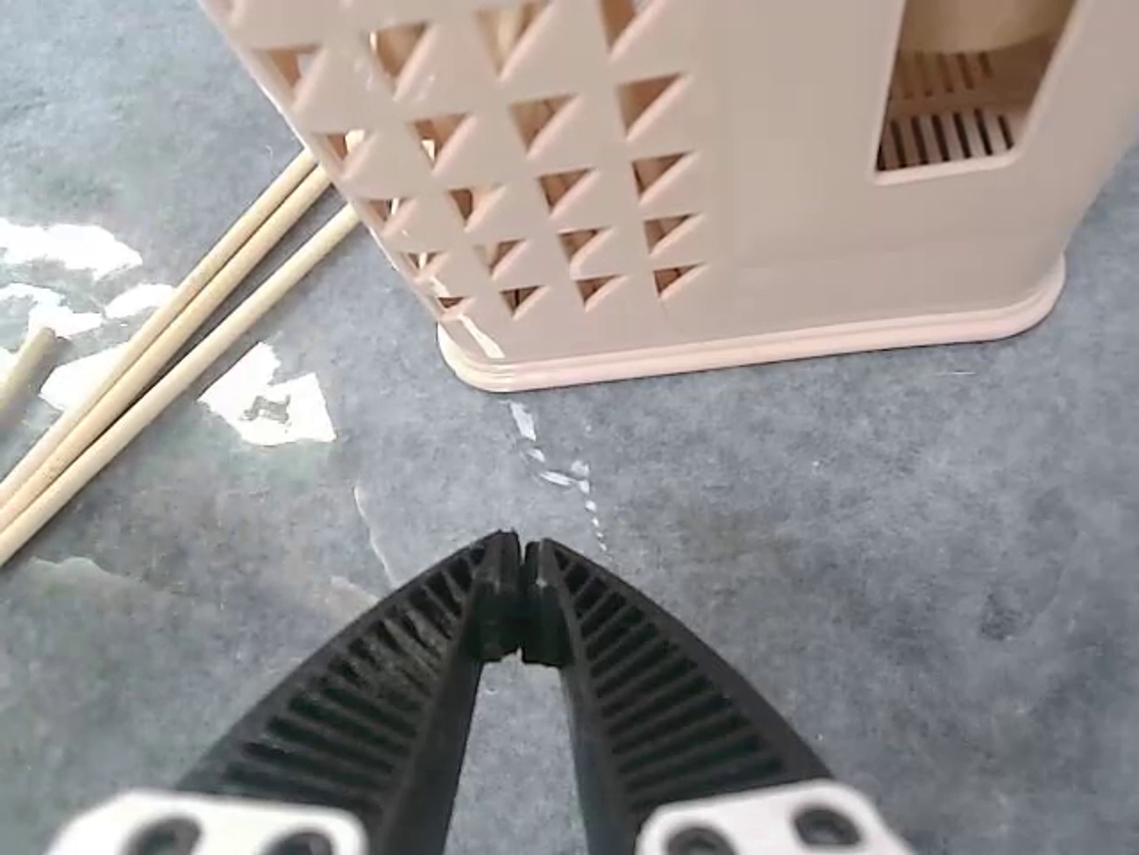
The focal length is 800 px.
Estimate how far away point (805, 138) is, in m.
0.125
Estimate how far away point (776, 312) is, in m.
0.172
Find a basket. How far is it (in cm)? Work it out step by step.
Location: (750, 216)
Opposite edges: (346, 195), (1095, 195)
Apparent size = 1095 - 346 = 749 px
Physical size: about 13.0 cm
Distance = focal length * physical size / apparent size = 800 * 13.0 / 749 = 13.9 cm
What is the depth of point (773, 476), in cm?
17.7
